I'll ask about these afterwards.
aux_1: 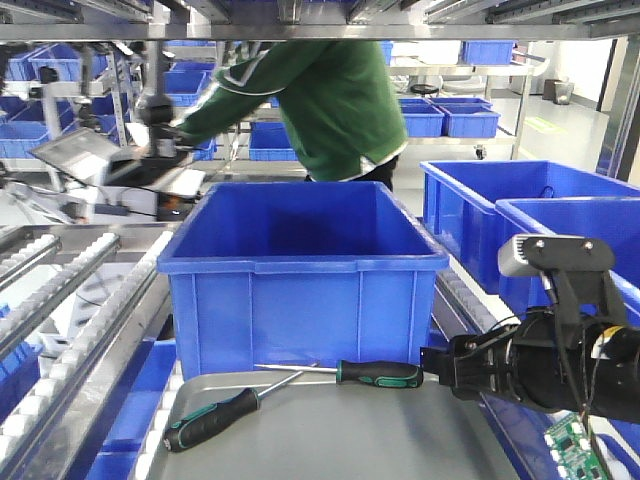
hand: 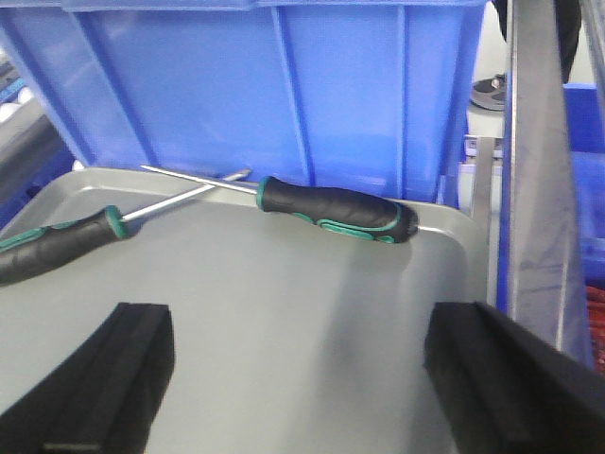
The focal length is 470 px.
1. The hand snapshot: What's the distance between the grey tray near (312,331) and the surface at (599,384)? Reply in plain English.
Taking depth into account, the grey tray near (312,331) and the surface at (599,384) are 211 millimeters apart.
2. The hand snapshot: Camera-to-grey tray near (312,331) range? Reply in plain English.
Seen from the camera, the grey tray near (312,331) lies at a depth of 278 millimeters.
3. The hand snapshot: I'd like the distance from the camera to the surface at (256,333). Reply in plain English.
The distance from the camera to the surface at (256,333) is 283 millimeters.
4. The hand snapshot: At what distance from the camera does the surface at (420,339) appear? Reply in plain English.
Seen from the camera, the surface at (420,339) lies at a depth of 265 millimeters.
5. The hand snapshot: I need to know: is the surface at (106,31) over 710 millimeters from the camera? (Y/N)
N
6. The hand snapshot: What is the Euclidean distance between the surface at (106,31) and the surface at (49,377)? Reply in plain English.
The straight-line distance between the surface at (106,31) and the surface at (49,377) is 271 millimeters.
